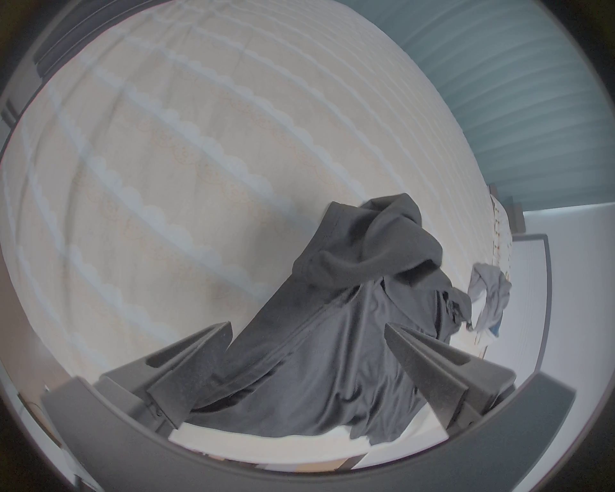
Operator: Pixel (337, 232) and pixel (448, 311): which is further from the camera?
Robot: pixel (448, 311)
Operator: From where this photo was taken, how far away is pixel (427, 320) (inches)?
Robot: approx. 9.4 inches
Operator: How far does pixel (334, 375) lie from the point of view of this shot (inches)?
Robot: approx. 6.3 inches
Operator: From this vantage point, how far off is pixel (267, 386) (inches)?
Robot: approx. 5.0 inches
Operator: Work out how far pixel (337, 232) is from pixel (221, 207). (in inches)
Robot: approx. 4.1 inches
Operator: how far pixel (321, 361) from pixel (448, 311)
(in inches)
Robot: approx. 12.4 inches
